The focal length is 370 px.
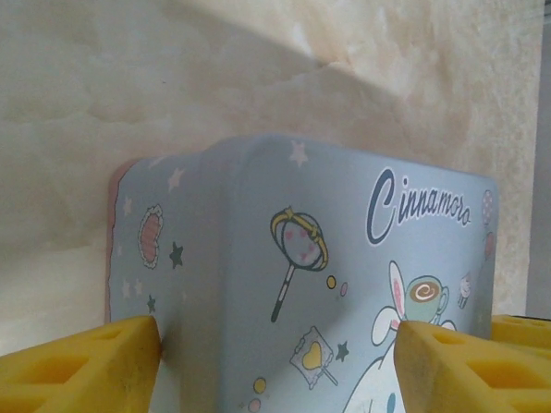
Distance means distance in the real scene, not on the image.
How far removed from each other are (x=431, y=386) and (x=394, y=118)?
0.212 metres

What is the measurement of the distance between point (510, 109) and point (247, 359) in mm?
495

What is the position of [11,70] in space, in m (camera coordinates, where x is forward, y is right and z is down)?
(0.107, -0.079, -0.040)

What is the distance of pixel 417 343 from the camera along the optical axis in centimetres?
8.3

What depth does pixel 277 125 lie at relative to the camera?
18.1cm

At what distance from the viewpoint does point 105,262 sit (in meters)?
0.128

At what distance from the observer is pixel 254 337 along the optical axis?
8.0cm

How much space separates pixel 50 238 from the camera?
116 millimetres

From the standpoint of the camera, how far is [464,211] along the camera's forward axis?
0.154 m

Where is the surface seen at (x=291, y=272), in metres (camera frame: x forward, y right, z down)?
(0.086, 0.004, 0.015)

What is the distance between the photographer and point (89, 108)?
122 millimetres

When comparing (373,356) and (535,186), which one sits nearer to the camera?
(373,356)

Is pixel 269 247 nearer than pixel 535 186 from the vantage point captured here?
Yes

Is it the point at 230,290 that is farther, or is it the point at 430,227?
the point at 430,227

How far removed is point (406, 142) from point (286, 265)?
216 millimetres

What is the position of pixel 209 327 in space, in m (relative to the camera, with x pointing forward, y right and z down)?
(0.077, -0.014, 0.026)

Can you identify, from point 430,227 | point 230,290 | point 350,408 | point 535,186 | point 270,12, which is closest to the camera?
point 230,290

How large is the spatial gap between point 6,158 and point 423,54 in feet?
0.929

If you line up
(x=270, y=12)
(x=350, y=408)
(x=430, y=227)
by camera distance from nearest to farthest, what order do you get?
(x=350, y=408), (x=430, y=227), (x=270, y=12)

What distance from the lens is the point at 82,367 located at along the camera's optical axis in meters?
0.066

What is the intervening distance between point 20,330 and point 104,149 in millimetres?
63

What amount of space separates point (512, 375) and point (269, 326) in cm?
5.0

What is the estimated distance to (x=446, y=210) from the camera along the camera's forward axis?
141 millimetres
